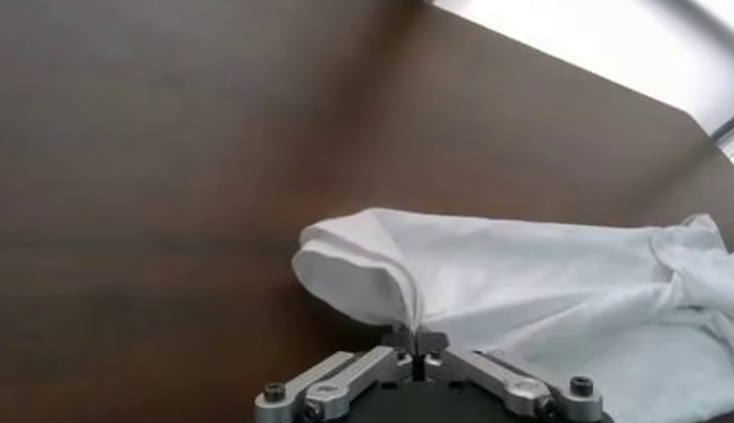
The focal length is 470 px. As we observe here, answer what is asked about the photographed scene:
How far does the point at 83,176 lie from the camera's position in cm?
23.8

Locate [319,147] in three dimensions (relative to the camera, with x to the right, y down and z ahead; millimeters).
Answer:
(-33, -45, 334)

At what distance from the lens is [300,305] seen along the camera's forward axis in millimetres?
249

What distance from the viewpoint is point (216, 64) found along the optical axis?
33.9 centimetres

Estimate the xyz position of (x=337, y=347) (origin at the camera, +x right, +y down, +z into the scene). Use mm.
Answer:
(-16, 74, 249)

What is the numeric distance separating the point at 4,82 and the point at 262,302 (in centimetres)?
17.5

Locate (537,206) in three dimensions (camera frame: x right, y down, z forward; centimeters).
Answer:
(16.0, -0.4, 42.4)

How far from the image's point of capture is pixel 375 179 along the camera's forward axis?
1.121ft

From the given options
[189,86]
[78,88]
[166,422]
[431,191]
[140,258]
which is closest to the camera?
[166,422]

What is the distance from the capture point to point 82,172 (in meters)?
0.239

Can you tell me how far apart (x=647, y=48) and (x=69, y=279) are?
4.009ft

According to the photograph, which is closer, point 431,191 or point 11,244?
point 11,244

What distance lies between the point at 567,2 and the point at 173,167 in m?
0.896

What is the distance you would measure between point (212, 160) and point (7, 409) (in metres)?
0.157

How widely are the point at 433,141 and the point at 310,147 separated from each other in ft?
0.415

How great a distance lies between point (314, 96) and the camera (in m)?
0.369

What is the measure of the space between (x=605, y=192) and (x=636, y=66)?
2.517ft

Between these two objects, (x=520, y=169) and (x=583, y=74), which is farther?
(x=583, y=74)

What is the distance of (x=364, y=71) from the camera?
0.423 meters

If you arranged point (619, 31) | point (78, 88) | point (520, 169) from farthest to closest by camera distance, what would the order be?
point (619, 31), point (520, 169), point (78, 88)

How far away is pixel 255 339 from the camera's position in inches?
8.87

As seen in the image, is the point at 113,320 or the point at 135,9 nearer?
the point at 113,320

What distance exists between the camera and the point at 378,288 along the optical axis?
0.254 meters
